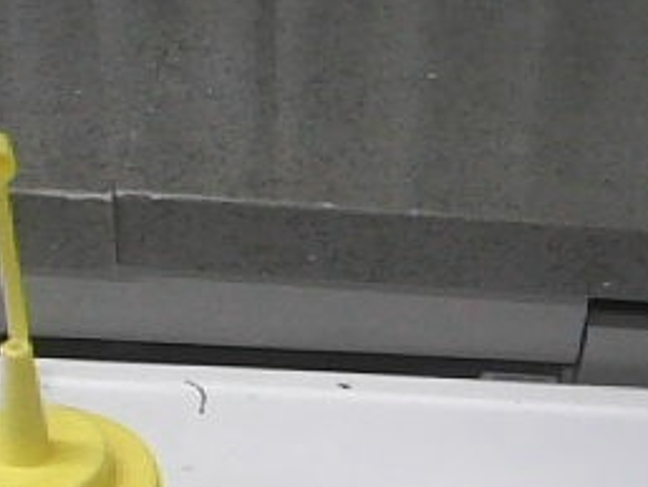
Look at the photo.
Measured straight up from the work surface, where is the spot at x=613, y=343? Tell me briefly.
Its height is 22 mm.
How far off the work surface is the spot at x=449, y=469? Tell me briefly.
Its height is 0 mm.
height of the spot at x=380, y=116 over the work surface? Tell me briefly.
Its height is 94 mm.
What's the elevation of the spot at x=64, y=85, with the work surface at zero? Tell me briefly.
Its height is 94 mm.
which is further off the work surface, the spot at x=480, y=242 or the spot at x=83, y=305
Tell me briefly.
The spot at x=480, y=242 is higher.
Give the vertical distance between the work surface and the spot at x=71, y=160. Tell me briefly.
Its height is 93 mm.
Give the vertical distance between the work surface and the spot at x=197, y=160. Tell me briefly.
Its height is 94 mm.
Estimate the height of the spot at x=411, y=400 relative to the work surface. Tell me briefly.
Its height is 0 mm.
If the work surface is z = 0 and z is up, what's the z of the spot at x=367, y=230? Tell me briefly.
Its height is 86 mm.
